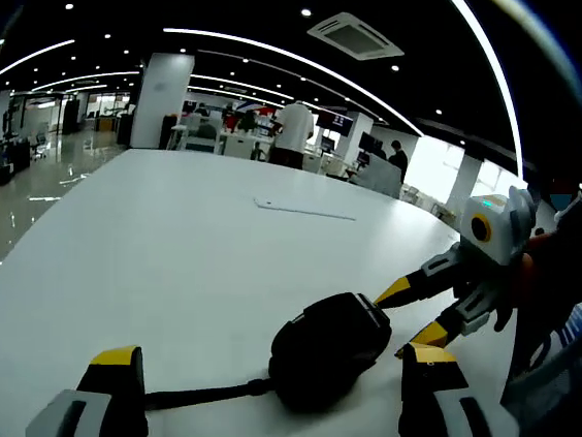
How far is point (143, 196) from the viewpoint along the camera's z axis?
1.177ft

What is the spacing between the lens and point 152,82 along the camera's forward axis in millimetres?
3511

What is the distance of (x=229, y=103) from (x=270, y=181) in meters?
6.726

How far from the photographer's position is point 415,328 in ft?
0.776

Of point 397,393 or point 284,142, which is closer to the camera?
point 397,393

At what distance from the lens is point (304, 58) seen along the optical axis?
3.504 m

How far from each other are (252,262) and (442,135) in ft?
22.526

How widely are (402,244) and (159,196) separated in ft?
1.936

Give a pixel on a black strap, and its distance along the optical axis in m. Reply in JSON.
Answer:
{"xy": [201, 396], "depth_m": 0.106}

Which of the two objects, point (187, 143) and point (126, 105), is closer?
point (187, 143)

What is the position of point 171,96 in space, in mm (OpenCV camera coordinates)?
(-2639, -2860, 3919)

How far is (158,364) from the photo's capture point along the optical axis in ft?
0.383

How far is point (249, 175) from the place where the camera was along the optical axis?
70.9cm

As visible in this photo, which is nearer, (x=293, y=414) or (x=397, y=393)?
(x=293, y=414)

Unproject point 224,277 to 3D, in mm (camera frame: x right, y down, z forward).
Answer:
(-76, 66, 235)

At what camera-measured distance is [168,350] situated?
131 millimetres

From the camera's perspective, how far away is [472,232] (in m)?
0.159

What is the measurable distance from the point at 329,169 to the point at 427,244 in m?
3.895
